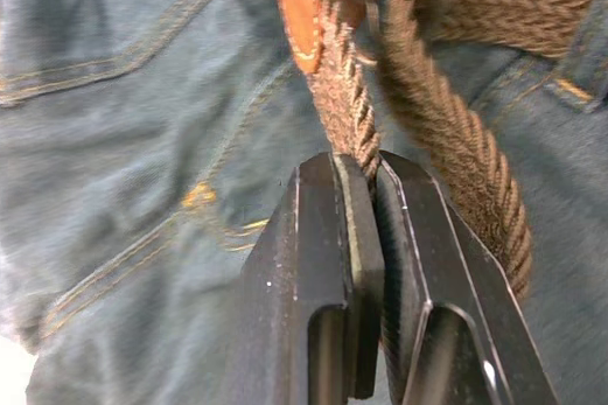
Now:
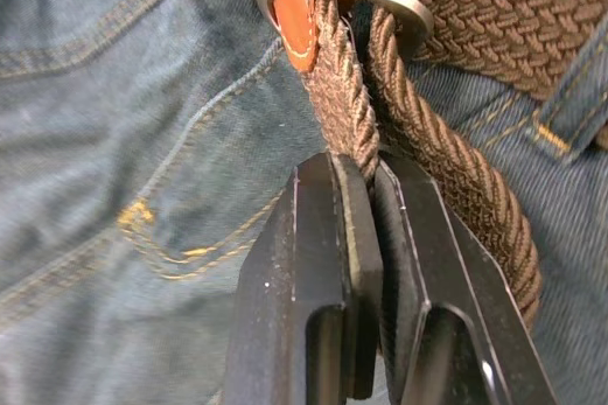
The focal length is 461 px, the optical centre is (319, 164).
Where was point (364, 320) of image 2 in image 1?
on the gripper
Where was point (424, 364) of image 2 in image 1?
on the gripper
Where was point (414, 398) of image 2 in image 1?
on the gripper
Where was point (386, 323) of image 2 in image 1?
on the gripper
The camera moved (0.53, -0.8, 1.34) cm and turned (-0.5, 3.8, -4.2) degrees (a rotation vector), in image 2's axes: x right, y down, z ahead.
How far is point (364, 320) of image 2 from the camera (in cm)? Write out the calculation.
In image 1: it moves with the camera, so can't triangulate
Estimated depth ≈ 6.4 cm
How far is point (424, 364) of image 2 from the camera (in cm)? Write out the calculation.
In image 1: it moves with the camera, so can't triangulate
Estimated depth ≈ 6.2 cm
